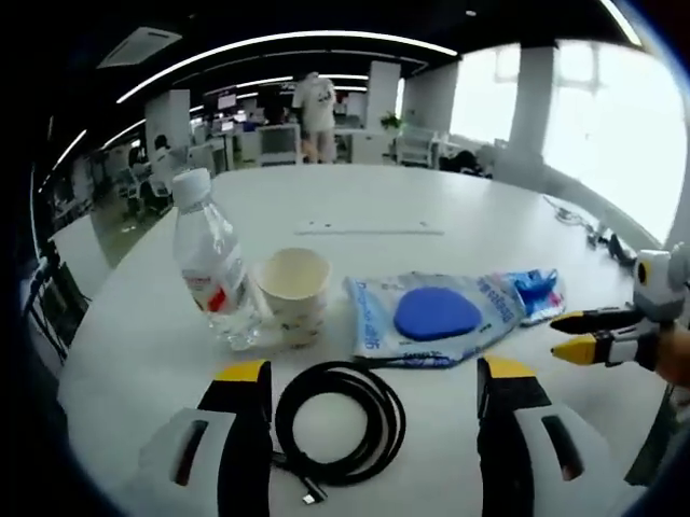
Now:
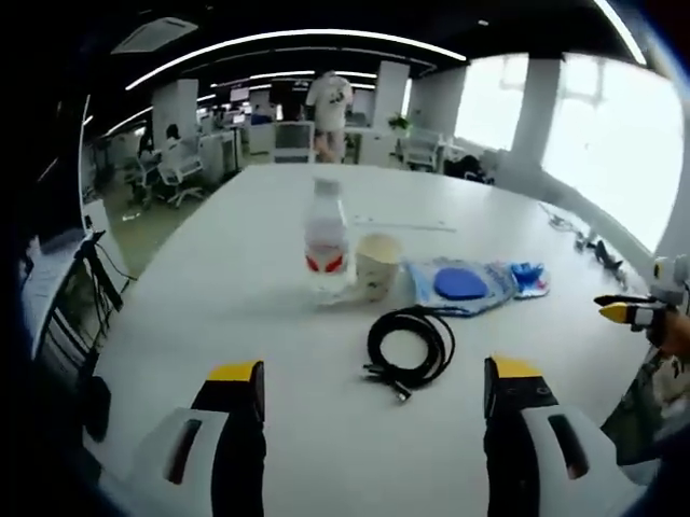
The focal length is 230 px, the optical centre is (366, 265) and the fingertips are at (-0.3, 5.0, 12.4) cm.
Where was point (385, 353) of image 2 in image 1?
[297, 435]
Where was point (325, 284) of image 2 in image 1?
[224, 326]
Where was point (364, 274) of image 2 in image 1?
[274, 311]
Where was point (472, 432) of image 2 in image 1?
out of view
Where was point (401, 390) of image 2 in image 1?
[312, 490]
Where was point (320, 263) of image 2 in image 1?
[201, 300]
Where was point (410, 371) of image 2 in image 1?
[328, 465]
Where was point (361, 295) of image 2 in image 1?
[280, 339]
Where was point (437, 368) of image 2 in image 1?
[376, 460]
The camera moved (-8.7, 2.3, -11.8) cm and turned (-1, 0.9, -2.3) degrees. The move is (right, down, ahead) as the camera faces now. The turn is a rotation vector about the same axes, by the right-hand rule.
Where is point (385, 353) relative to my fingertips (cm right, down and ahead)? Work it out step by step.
In image 1: (297, 435)
Lens distortion: too large to triangulate
Estimated depth ≈ 27.1 cm
Right of the camera ≈ 2.3 cm
Down from the camera ≈ 11.0 cm
From the fingertips = (right, down, depth) − fingertips = (2.3, 11.0, 27.1) − (-0.3, 5.0, 12.4) = (2.6, 6.0, 14.7) cm
Between the fingers? no
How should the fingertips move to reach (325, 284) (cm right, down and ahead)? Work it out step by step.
In image 1: (224, 326)
Lens distortion: too large to triangulate
Estimated depth ≈ 29.9 cm
Right of the camera ≈ -5.5 cm
Down from the camera ≈ 2.6 cm
From the fingertips = (right, down, depth) − fingertips = (-5.5, 2.6, 29.9) − (-0.3, 5.0, 12.4) = (-5.2, -2.4, 17.5) cm
Between the fingers? no
